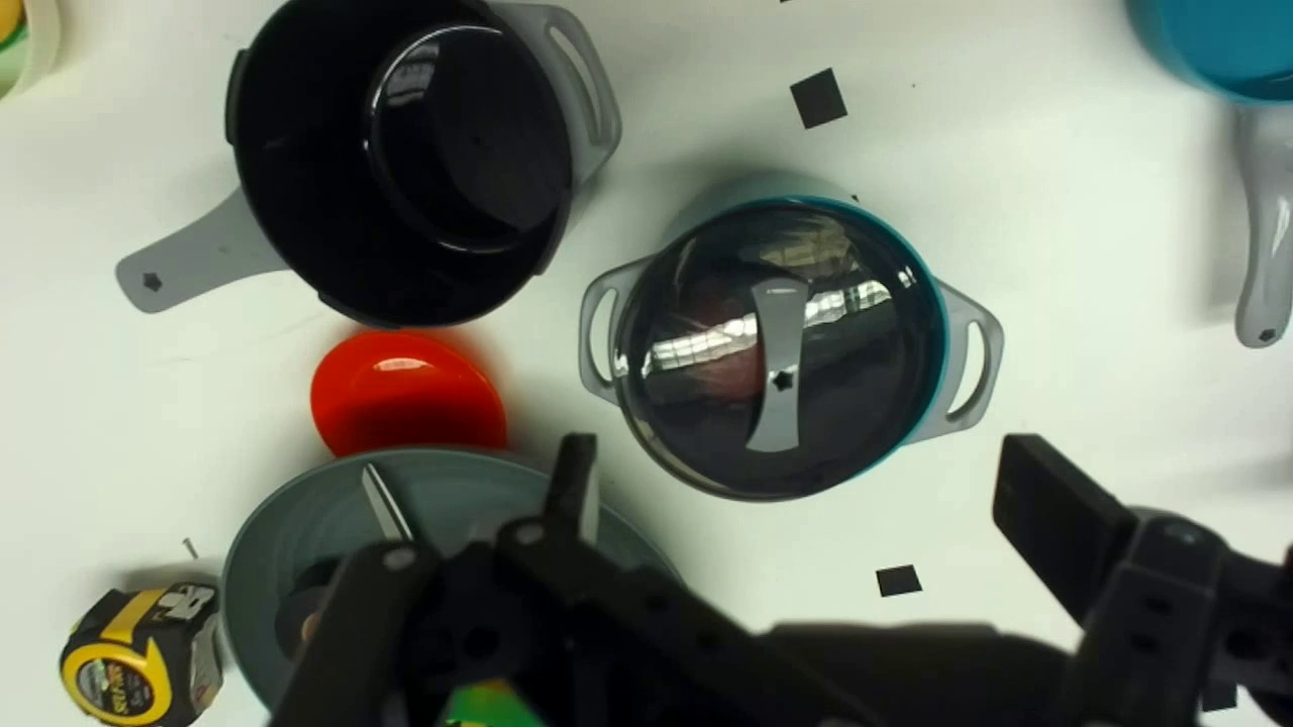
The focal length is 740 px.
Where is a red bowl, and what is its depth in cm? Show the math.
Location: (404, 395)
Edges: (309, 395), (495, 387)
Size in pixels = √((495 - 309)² + (395 - 387)²) = 186 px
True size ≈ 8.9 cm
Distance = focal length · true size / size in pixels = 740 · 8.9 / 186 = 35.4 cm
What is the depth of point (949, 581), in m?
0.388
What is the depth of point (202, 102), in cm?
31.6
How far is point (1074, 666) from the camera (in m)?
0.079
